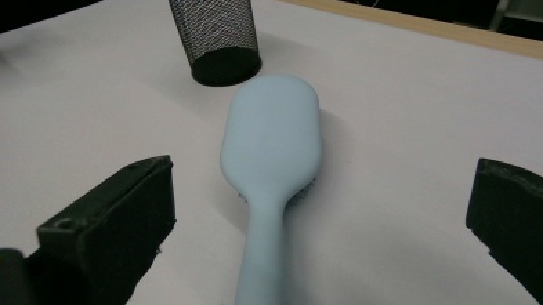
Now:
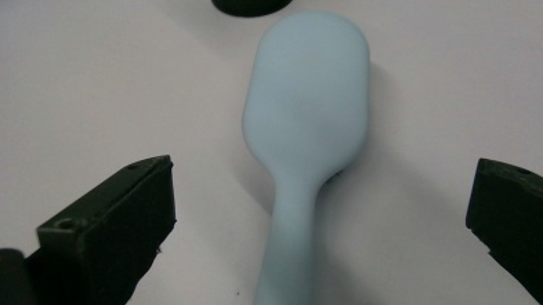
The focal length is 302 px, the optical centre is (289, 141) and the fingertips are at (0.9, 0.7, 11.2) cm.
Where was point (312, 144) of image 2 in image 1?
[277, 168]
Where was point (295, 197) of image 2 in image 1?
[265, 211]
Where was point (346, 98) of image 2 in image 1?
[300, 132]
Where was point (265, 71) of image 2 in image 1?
[237, 118]
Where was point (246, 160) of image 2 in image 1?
[224, 194]
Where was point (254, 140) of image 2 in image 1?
[230, 170]
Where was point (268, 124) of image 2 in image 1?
[241, 156]
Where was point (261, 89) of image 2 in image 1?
[234, 131]
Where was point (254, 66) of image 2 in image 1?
[228, 117]
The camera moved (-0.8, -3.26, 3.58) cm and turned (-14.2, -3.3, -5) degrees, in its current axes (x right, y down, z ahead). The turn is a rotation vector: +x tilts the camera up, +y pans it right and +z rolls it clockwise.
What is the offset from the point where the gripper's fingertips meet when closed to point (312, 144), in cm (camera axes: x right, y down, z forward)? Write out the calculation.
In image 1: (277, 168)
Lens distortion: small
Without the rotation = (277, 168) rotated by (14.2, 3.3, 5) degrees = (295, 92)
Disparity in y = 92 − 144 = -52 px
Pixels from centre = 92 − 141 = -49 px
Depth = (focal length × move down − pixels from centre × move ahead) ÷ disparity = (302 × (-3.26) − (-49) × 3.58) ÷ (-52) = (-984.52 − (-175.42)) ÷ (-52) = -809.1 ÷ (-52) = 15.6 cm
Right of the camera = (x − centre x) × depth ÷ focal length = (312 − 289) × 15.6 ÷ 302 = 1.2 cm
Down from the camera = (y − centre y) × depth ÷ focal length = (144 − 141) × 15.6 ÷ 302 = 0.2 cm
From the fingertips = (right, down, depth) − fingertips = (1.2, 0.2, 15.6) − (0.9, 0.7, 11.2) = (0.3, -0.5, 4.4) cm
Is that point where the fingertips would close? no
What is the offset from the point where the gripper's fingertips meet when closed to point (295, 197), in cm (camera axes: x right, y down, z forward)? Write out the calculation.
In image 1: (265, 211)
Lens distortion: small
Without the rotation = (265, 211) rotated by (14.2, 3.3, 5) degrees = (280, 133)
Disparity in y = 133 − 197 = -64 px
Pixels from centre = 133 − 141 = -8 px
Depth = (focal length × move down − pixels from centre × move ahead) ÷ disparity = (302 × (-3.26) − (-8) × 3.58) ÷ (-64) = (-984.52 − (-28.64)) ÷ (-64) = -955.88 ÷ (-64) = 14.9 cm
Right of the camera = (x − centre x) × depth ÷ focal length = (295 − 289) × 14.9 ÷ 302 = 0.3 cm
Down from the camera = (y − centre y) × depth ÷ focal length = (197 − 141) × 14.9 ÷ 302 = 2.8 cm
From the fingertips = (right, down, depth) − fingertips = (0.3, 2.8, 14.9) − (0.9, 0.7, 11.2) = (-0.6, 2.1, 3.7) cm
Is that point where the fingertips would close? no
